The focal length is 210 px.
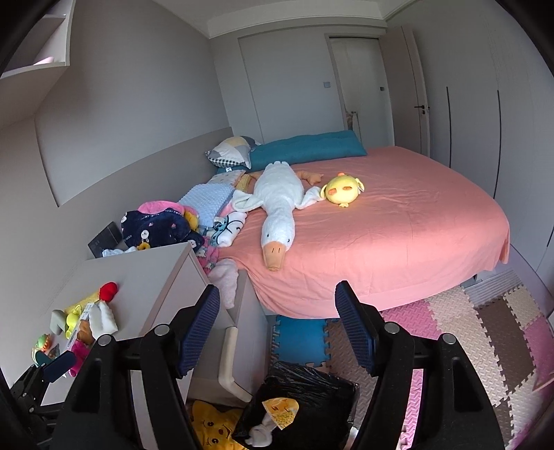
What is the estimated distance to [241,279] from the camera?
2.642ft

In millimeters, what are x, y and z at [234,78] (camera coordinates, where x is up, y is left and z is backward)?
(2089, 585, -2279)

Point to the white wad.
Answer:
(260, 433)

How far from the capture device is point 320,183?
133.2 cm

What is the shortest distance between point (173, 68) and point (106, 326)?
1844 mm

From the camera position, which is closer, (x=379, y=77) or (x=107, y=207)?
(x=107, y=207)

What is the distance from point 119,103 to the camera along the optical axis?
68.9cm

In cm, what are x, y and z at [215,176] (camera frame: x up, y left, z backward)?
(48.3, 53.5, -172.2)

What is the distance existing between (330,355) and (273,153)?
1.65 m

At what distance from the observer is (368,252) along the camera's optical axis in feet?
2.58

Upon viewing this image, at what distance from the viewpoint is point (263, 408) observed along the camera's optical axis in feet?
1.91

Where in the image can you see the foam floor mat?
(461,332)

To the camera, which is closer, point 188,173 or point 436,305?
point 436,305

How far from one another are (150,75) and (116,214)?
38.19 inches

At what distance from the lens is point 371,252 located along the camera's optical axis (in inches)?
30.93

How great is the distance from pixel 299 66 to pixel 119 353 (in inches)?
124.80

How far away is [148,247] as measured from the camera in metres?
0.62

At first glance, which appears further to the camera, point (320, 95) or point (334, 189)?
point (320, 95)

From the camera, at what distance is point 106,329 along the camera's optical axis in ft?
0.74
